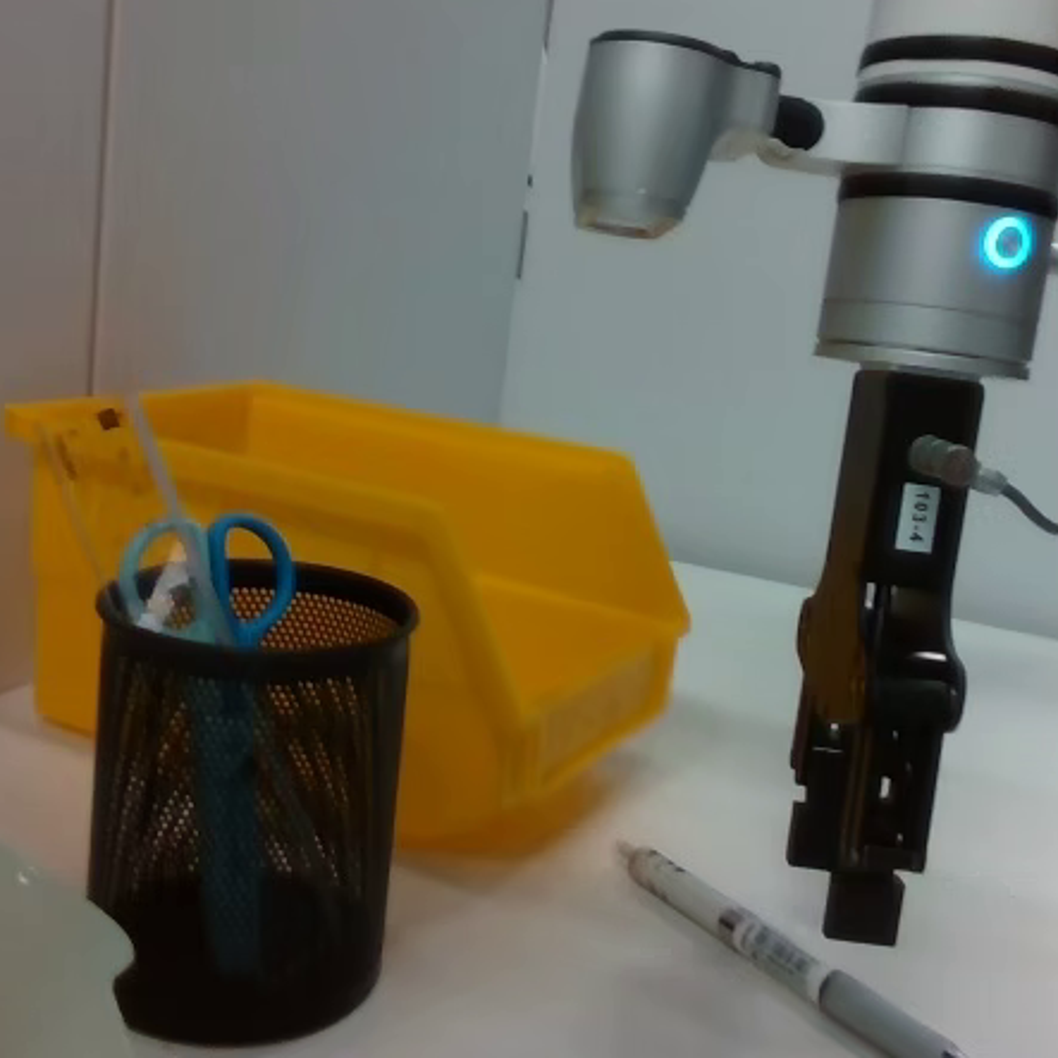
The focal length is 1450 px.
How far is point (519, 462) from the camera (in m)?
0.572
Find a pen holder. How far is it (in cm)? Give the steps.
Position in the image: (247, 870)
Edge pixels: (94, 800), (392, 810)
Apparent span = sqrt((392 - 94)**2 + (810 - 800)**2) = 298 px
True span ~ 7.5 cm
Distance = focal length * true span / apparent span = 1450 * 7.5 / 298 = 36.5 cm
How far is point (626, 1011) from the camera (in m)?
0.401
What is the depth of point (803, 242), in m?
0.863
